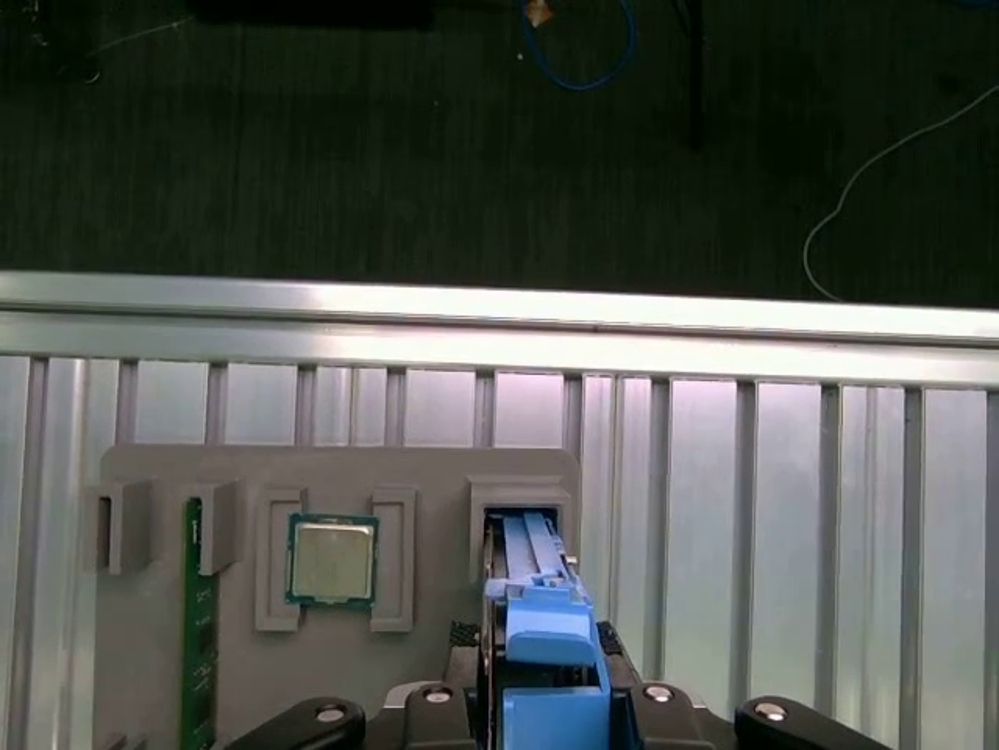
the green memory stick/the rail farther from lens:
the green memory stick
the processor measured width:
3.6 cm
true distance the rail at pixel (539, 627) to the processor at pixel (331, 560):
14.7 cm
